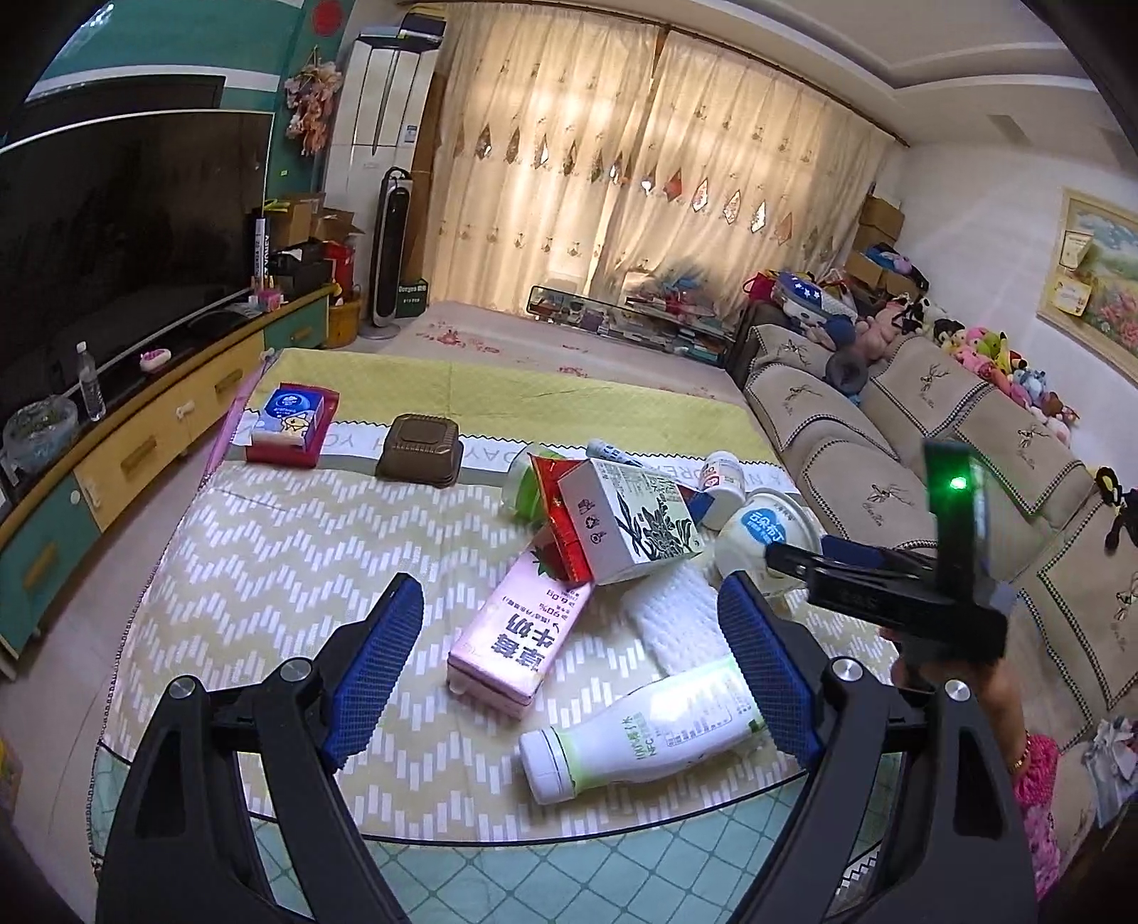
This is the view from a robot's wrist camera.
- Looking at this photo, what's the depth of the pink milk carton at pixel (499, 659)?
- Depth: 0.208 meters.
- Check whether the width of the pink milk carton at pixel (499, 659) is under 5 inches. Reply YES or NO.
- YES
